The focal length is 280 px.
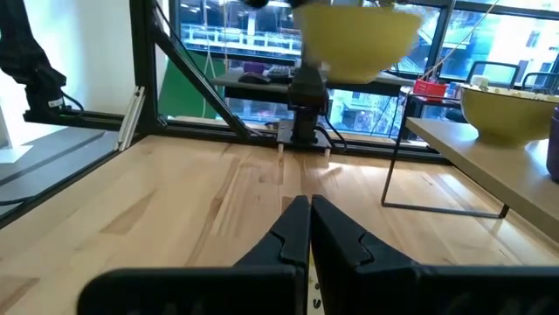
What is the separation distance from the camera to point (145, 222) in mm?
355

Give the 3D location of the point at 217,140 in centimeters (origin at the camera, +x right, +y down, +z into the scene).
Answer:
(-15.9, -4.0, 66.8)

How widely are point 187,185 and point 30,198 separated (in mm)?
199

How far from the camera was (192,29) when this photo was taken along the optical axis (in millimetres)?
3144

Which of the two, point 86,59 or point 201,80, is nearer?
point 201,80

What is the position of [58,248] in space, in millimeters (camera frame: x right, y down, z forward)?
(-240, 98, 298)

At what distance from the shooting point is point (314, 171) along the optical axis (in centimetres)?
56.1

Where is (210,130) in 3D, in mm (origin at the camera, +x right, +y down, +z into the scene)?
(-177, -64, 681)

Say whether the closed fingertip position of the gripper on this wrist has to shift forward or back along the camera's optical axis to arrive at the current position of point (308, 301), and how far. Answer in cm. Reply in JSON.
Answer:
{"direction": "forward", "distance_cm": 16.1}

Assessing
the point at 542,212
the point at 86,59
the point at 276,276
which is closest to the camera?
the point at 276,276

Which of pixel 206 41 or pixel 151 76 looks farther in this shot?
pixel 206 41

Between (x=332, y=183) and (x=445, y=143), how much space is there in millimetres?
243

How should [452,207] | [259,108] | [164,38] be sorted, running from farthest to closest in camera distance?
[259,108], [164,38], [452,207]

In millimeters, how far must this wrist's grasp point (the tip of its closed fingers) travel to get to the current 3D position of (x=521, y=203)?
179

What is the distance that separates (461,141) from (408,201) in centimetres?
18.9

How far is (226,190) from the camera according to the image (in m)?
0.46

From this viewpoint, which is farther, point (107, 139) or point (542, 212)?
point (107, 139)

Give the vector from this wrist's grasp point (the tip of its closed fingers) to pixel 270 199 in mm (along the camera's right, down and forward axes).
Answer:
(-32, 47, 338)

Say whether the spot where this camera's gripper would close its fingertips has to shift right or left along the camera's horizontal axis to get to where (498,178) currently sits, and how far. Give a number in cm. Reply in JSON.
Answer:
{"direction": "right", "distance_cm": 16.1}

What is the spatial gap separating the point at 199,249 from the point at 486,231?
41.2cm

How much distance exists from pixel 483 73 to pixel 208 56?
3.15 meters

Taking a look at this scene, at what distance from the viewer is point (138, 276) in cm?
3.4

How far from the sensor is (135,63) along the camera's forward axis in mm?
601

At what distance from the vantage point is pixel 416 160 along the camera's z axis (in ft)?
2.22

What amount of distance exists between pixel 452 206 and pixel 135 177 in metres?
0.54

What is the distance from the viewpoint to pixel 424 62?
333.4 centimetres

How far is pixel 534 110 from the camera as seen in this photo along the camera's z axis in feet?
0.88
